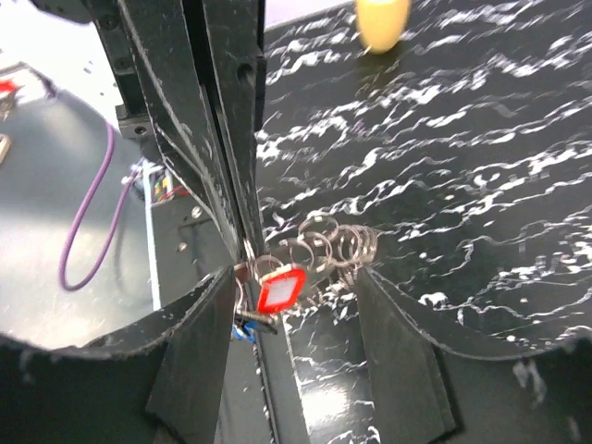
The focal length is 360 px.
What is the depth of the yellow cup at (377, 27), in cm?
55.1
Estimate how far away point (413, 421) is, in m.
0.077
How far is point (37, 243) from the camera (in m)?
0.573
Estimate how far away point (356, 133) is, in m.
0.547
